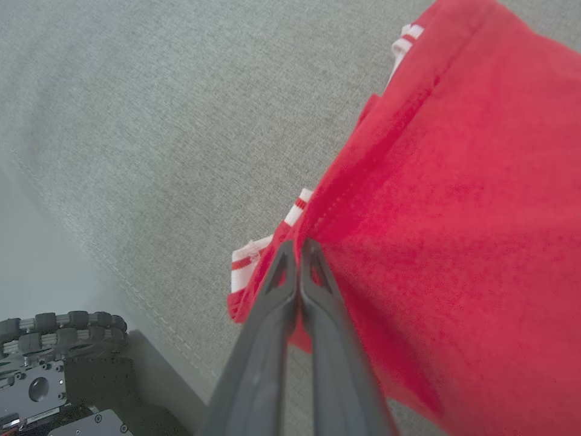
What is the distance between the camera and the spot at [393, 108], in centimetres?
14 cm
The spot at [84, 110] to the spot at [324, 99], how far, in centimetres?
17 cm
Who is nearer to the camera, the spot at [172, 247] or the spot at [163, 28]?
the spot at [172, 247]
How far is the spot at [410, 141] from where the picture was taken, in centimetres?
14 cm
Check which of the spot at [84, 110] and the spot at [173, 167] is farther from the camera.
the spot at [84, 110]
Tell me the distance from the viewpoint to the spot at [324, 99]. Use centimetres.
16 cm
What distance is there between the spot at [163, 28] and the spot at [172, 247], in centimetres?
16 cm
